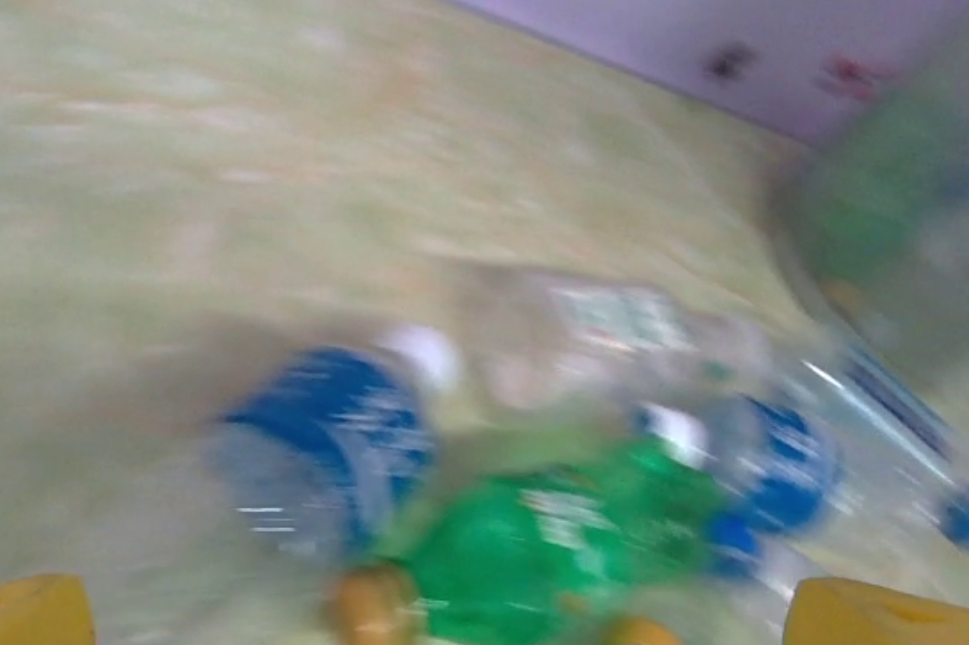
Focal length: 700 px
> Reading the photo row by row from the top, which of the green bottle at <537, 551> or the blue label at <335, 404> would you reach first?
the blue label
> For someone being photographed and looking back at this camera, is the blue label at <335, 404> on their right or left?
right
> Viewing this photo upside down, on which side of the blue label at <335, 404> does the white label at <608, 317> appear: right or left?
left
